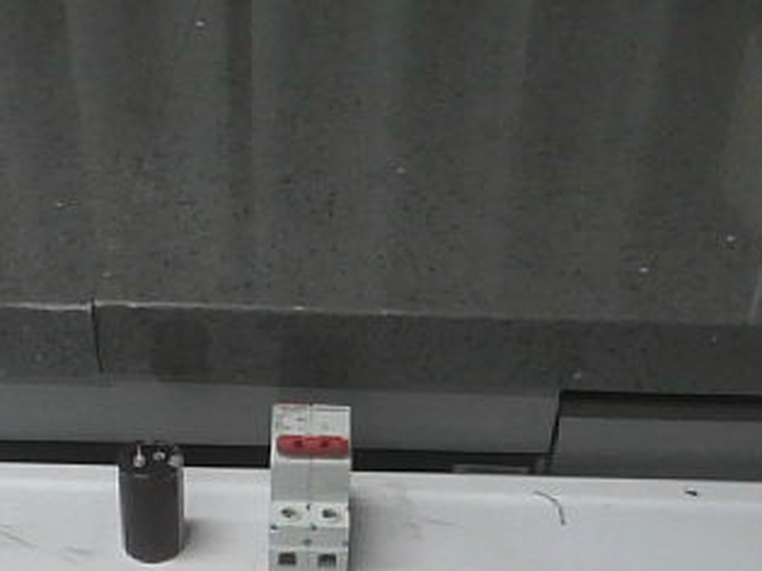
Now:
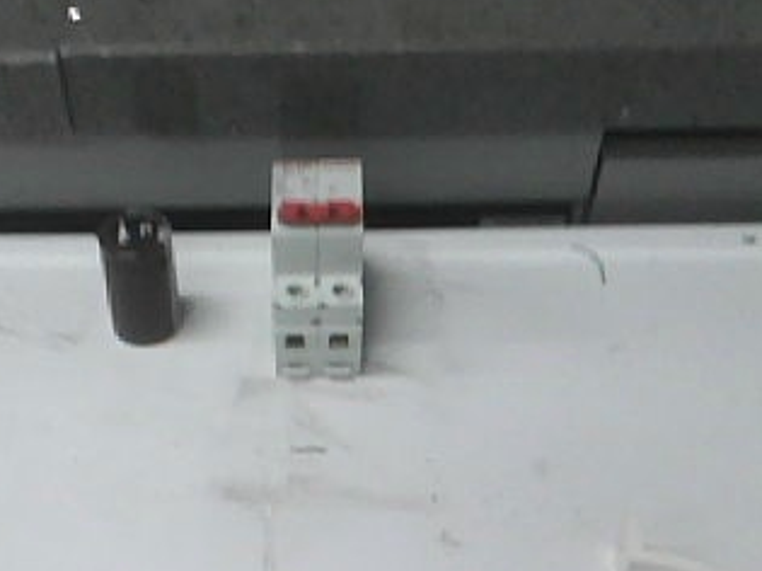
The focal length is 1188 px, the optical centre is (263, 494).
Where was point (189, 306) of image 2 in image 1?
[194, 528]
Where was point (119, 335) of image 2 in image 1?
[129, 551]
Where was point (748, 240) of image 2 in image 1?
[690, 493]
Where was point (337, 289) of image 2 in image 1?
[326, 513]
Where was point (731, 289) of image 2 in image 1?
[677, 531]
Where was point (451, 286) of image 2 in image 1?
[428, 519]
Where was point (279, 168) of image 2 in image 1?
[278, 408]
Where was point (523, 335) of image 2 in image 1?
[492, 563]
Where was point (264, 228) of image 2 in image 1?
[263, 464]
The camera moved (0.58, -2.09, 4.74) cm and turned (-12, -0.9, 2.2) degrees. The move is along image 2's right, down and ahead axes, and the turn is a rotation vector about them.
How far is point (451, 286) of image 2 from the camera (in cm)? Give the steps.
Same point in image 1: (428, 519)
Lens distortion: small
Corrected for the turn = (428, 519) rotated by (12, 0.9, -2.2) degrees = (446, 260)
Disparity in y = 260 − 286 = -26 px
Pixels from centre = 260 − 494 = -234 px
Depth = (focal length × move down − pixels from centre × move ahead) ÷ disparity = (1188 × (-2.09) − (-234) × 4.74) ÷ (-26) = (-2482.92 − (-1109.16)) ÷ (-26) = -1373.76 ÷ (-26) = 52.8 cm
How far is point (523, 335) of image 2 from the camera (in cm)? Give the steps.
Same point in image 1: (492, 563)
Lens distortion: small
Corrected for the turn = (492, 563) rotated by (12, 0.9, -2.2) degrees = (512, 303)
Disparity in y = 303 − 335 = -32 px
Pixels from centre = 303 − 494 = -191 px
Depth = (focal length × move down − pixels from centre × move ahead) ÷ disparity = (1188 × (-2.09) − (-191) × 4.74) ÷ (-32) = (-2482.92 − (-905.34)) ÷ (-32) = -1577.58 ÷ (-32) = 49.3 cm
